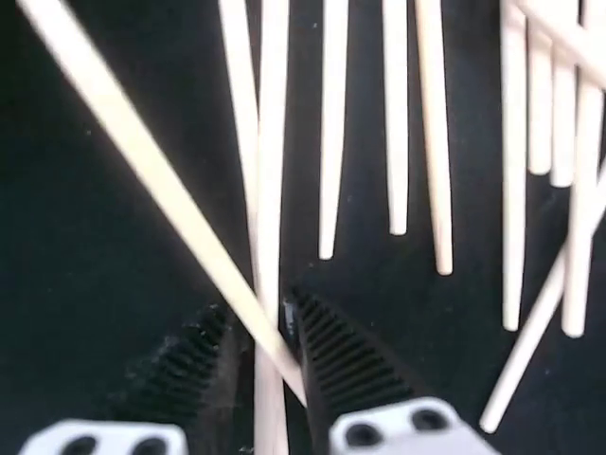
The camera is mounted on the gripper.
### Along the viewing direction, how far away is point (x=67, y=251), in inches?
4.7 inches.

### Point (x=201, y=169) nearer to the lens than point (x=460, y=387)?
Yes.

### Say the depth of point (x=565, y=153). Use inches.
5.0 inches.

### Estimate the real-world distance between point (x=201, y=169) and point (x=67, y=251). Use inches.
1.7 inches.

### How far does point (x=193, y=82) lie from the point of view of this shot, in inches?
4.2 inches.

